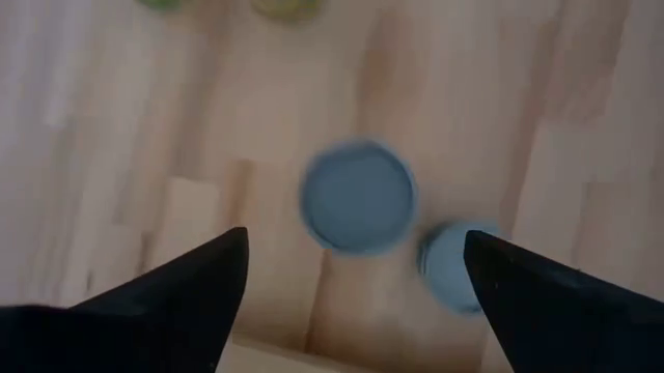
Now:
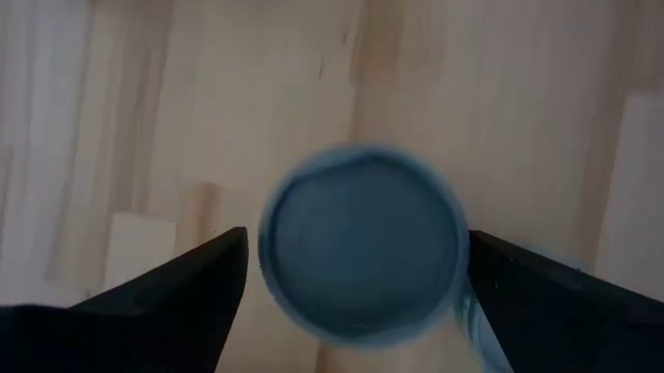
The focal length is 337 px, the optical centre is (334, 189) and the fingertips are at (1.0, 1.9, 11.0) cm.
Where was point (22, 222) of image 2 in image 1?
[96, 181]
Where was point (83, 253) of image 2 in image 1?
[145, 207]
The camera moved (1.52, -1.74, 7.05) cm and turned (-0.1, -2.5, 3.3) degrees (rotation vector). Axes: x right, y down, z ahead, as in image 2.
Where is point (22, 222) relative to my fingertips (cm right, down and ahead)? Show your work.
Same point in image 1: (96, 181)
Lens distortion: small
Without the rotation = (96, 181) rotated by (0.1, 2.5, -3.3) degrees = (117, 194)
Parallax in x = 117 − 22 = 95 px
Pixels from centre = 117 − 334 = -217 px
Depth = (focal length × move right − pixels from centre × move ahead) ÷ parallax = (337 × 1.52 − (-217) × 7.05) ÷ 95 = (512.24 − (-1529.85)) ÷ 95 = 2042.09 ÷ 95 = 21.5 cm
Right of the camera ≈ -20.2 cm
Down from the camera ≈ 2.1 cm
From the fingertips = (right, down, depth) − fingertips = (-20.2, 2.1, 21.5) − (1.0, 1.9, 11.0) = (-21.2, 0.2, 10.5) cm
Between the fingers? no
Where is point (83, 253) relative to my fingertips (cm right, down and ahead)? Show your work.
Same point in image 1: (145, 207)
Lens distortion: small
Without the rotation = (145, 207) rotated by (0.1, 2.5, -3.3) degrees = (165, 216)
Parallax in x = 165 − 83 = 82 px
Pixels from centre = 165 − 334 = -169 px
Depth = (focal length × move right − pixels from centre × move ahead) ÷ parallax = (337 × 1.52 − (-169) × 7.05) ÷ 82 = (512.24 − (-1191.45)) ÷ 82 = 1703.69 ÷ 82 = 20.8 cm
Right of the camera ≈ -15.7 cm
Down from the camera ≈ 4.0 cm
From the fingertips = (right, down, depth) − fingertips = (-15.7, 4.0, 20.8) − (1.0, 1.9, 11.0) = (-16.7, 2.1, 9.8) cm
Between the fingers? no
